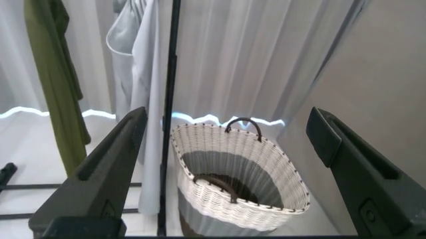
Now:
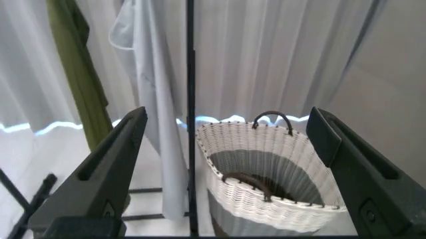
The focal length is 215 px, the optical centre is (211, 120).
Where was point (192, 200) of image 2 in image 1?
[162, 196]
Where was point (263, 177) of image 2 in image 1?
[232, 178]
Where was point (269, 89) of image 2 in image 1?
[244, 93]
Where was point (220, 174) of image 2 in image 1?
[192, 176]
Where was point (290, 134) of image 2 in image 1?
[259, 140]
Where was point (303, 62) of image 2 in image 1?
[277, 71]
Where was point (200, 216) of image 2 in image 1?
[168, 212]
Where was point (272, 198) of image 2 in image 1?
[238, 200]
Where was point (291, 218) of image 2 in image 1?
[253, 218]
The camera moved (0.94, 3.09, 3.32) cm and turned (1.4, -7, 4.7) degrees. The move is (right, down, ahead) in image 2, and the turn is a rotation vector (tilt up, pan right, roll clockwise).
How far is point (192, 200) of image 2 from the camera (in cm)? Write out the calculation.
Same point in image 1: (162, 196)
Lens distortion: small
With the camera's turn undone = (162, 196) rotated by (-1.4, 7, -4.7) degrees = (195, 203)
Shift in x = 195 - 192 = 3 px, too small to triangulate
Depth by eye ≈ 103.9 cm
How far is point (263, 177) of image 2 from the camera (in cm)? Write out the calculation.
Same point in image 1: (232, 178)
Lens distortion: small
With the camera's turn undone = (232, 178) rotated by (-1.4, 7, -4.7) degrees = (264, 182)
Shift in y = 182 - 177 = 5 px, too small to triangulate
Depth by eye ≈ 99.7 cm
